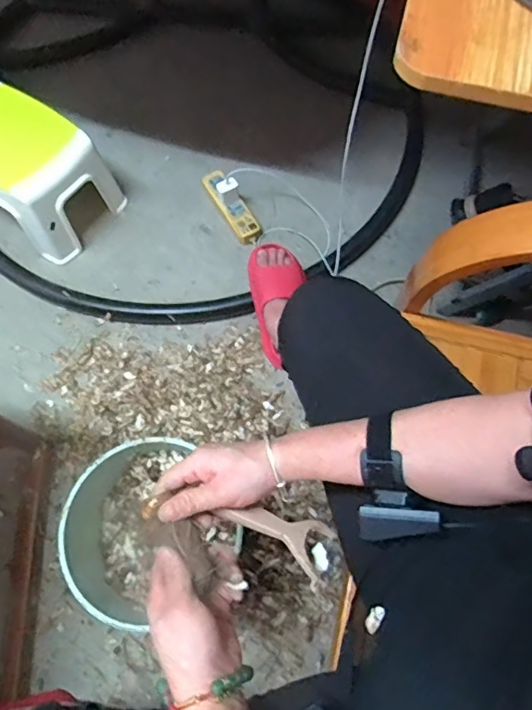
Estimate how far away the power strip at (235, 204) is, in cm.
115.9
